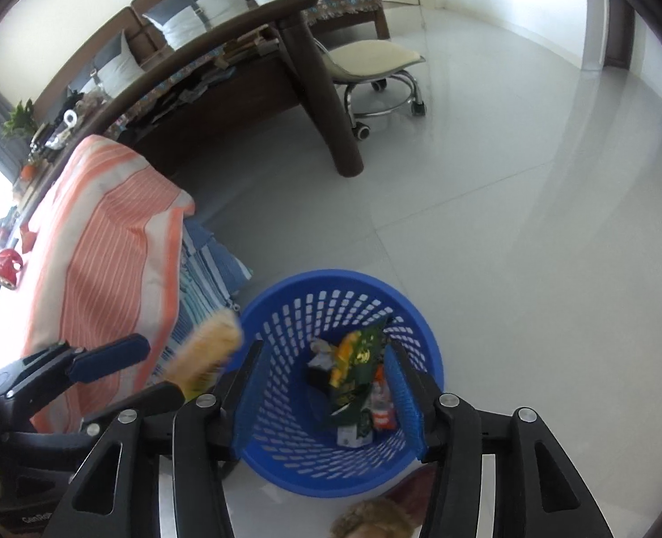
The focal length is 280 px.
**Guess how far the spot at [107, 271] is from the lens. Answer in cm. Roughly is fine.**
About 18 centimetres

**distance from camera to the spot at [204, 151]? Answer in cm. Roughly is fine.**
About 77 centimetres

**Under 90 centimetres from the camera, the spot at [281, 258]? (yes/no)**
Yes

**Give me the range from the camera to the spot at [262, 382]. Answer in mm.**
About 96 millimetres

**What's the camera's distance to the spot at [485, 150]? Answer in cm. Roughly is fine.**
About 64 centimetres

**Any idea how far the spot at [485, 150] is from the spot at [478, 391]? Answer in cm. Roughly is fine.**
About 62 centimetres

